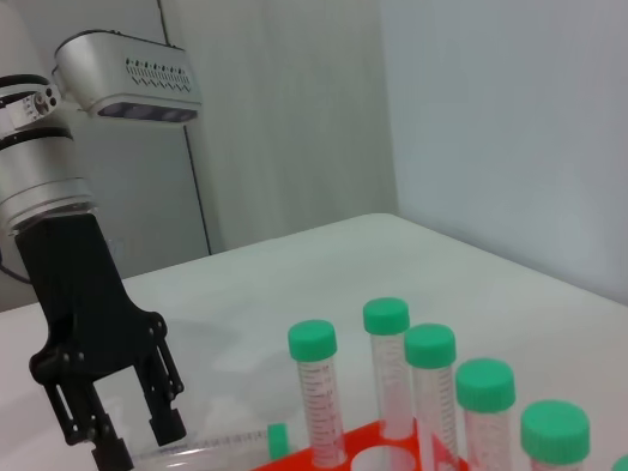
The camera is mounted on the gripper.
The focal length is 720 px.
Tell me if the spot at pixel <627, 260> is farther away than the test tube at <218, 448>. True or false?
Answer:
True
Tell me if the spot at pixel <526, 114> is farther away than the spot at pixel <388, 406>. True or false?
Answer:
True
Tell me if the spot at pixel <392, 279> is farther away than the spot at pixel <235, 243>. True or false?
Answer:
False
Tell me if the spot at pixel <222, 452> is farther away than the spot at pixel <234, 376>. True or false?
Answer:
False
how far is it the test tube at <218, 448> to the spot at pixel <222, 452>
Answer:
Roughly 0.006 m
